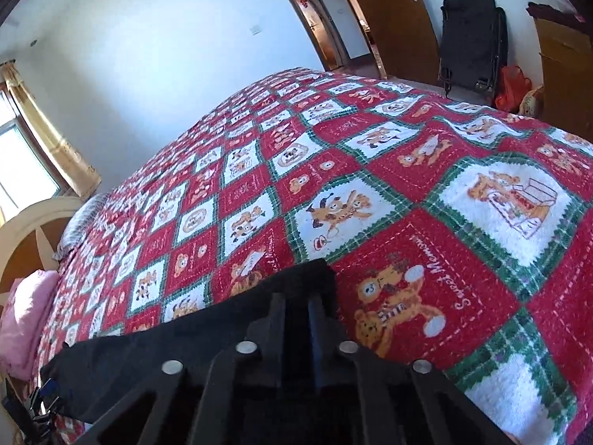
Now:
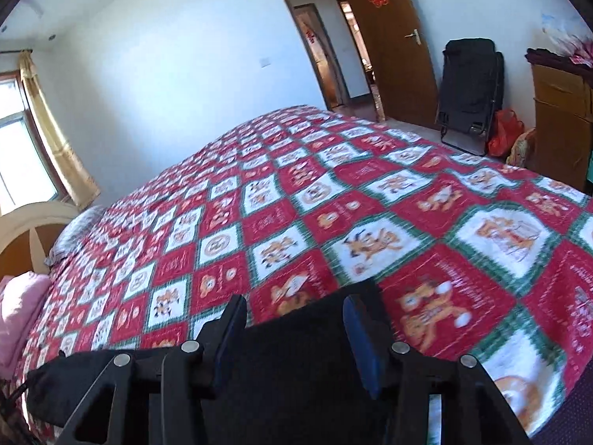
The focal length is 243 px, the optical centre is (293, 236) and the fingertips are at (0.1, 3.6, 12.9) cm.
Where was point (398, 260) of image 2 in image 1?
[365, 231]
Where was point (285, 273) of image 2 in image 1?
[247, 248]
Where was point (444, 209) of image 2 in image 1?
[429, 163]
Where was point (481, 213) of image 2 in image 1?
[476, 167]
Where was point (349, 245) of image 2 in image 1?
[312, 213]
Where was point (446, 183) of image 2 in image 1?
[434, 132]
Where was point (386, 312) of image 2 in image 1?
[337, 303]
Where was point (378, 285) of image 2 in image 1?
[335, 264]
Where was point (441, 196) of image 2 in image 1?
[426, 148]
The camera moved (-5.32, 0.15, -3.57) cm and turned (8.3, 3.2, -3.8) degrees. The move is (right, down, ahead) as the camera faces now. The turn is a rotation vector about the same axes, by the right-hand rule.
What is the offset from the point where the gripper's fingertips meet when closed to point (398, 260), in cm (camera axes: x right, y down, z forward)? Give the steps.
Same point in image 1: (365, 231)
Lens distortion: too large to triangulate
Depth by eye ≈ 19.6 cm
Right of the camera ≈ 9.2 cm
Down from the camera ≈ 2.1 cm
From the fingertips = (right, down, depth) - fingertips = (9.2, 2.1, 19.6) - (0.1, 3.6, 12.9) = (9.1, -1.5, 6.7) cm
Between the fingers? no
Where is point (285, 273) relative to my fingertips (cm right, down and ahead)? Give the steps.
Same point in image 1: (247, 248)
Lens distortion: small
Without the rotation = (247, 248) rotated by (-8.3, -3.2, 3.8) degrees = (230, 280)
Shift in x = 230 - 285 = -55 px
Pixels from centre = 230 - 293 = -63 px
Depth = (focal length · move right - pixels from centre · move ahead) / shift = (243 · (-5.32) - (-63) · (-3.57)) / (-55) = (-1292.76 - 224.91) / (-55) = -1517.67 / (-55) = 27.6 cm
Right of the camera = (x - centre x) · depth / focal length = (285 - 293) · 27.6 / 243 = -0.9 cm
Down from the camera = (y - centre y) · depth / focal length = (273 - 236) · 27.6 / 243 = 4.2 cm
From the fingertips = (right, down, depth) - fingertips = (-0.9, 4.2, 27.6) - (0.1, 3.6, 12.9) = (-1.0, 0.6, 14.7) cm
Between the fingers? no
